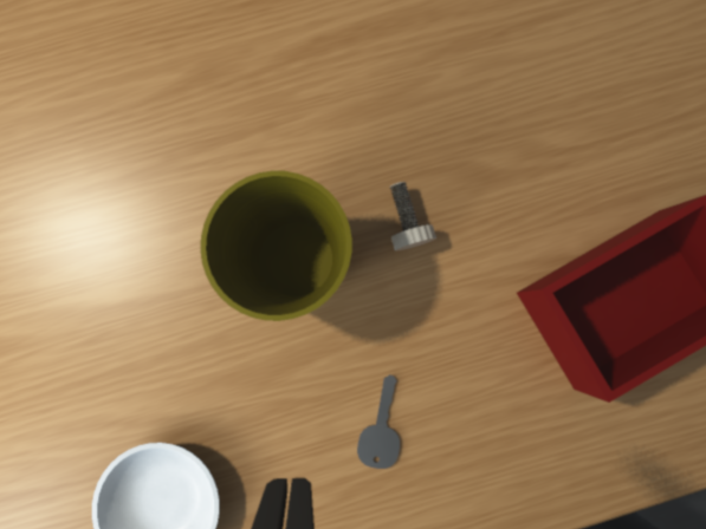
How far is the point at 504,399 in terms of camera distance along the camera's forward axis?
1.209ft

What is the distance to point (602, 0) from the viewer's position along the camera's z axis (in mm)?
391

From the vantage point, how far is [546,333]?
0.357 m

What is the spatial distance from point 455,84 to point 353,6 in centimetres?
9.4

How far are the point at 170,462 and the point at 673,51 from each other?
1.475 feet

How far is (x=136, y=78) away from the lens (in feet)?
1.289

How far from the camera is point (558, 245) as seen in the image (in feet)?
1.235

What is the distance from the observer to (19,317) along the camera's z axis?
0.380 meters

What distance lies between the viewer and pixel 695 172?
37.9cm

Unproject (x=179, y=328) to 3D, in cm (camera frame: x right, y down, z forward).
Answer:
(-11.9, 4.4, 37.7)

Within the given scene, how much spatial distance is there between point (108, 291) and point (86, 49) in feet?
0.577

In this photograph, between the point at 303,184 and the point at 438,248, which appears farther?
the point at 438,248

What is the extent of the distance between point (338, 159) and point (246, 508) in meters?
0.244

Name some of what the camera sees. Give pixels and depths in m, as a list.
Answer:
- cup [276, 246]: 0.376 m
- bowl [155, 497]: 0.364 m
- bolt [408, 221]: 0.360 m
- key [380, 433]: 0.365 m
- bin [640, 299]: 0.369 m

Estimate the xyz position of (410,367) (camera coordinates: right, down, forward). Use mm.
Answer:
(39, 70, 371)

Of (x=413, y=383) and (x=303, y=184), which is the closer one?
(x=303, y=184)

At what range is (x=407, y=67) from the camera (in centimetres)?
38.9

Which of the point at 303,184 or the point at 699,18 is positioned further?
the point at 699,18
